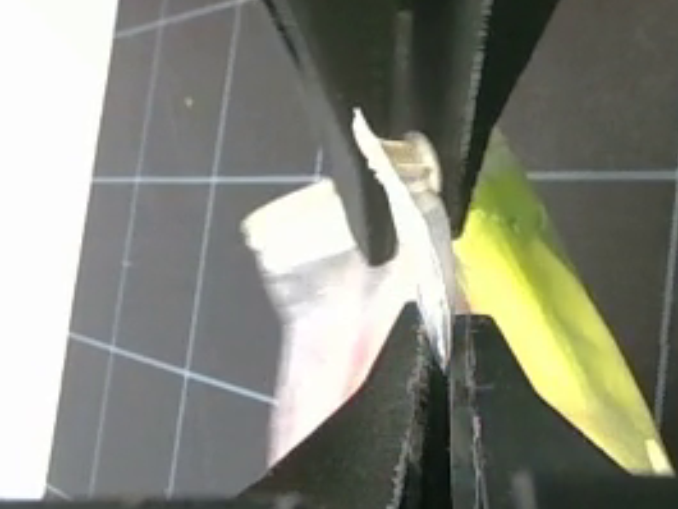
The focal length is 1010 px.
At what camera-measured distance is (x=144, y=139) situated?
667mm

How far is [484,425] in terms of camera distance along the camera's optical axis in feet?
0.321

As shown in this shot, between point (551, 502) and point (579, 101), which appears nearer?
point (551, 502)

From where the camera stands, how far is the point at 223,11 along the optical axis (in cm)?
59.6

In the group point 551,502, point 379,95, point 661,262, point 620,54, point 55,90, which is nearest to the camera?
point 551,502

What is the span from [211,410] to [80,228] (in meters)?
0.245

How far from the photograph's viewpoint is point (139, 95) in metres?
0.681

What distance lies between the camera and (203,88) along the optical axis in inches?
23.83

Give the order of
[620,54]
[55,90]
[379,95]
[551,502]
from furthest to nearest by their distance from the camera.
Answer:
[55,90], [620,54], [379,95], [551,502]

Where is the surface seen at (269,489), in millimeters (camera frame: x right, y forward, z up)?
(-6, 87, -20)

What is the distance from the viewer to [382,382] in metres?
0.114

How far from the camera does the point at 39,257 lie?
0.737 metres

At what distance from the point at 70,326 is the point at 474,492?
2.217ft

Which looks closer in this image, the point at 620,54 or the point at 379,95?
the point at 379,95

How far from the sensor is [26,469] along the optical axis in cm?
74.1

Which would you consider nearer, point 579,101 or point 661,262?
point 661,262

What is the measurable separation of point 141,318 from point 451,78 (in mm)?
470

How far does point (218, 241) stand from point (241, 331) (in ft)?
0.191

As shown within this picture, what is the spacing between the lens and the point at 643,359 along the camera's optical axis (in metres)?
0.313

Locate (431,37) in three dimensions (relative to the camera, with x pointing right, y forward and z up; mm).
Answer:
(17, 187, 41)

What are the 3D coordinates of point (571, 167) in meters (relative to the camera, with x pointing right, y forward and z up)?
(0.083, 0.349, 0.031)

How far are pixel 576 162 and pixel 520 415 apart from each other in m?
0.261

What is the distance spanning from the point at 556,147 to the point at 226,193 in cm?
24.9
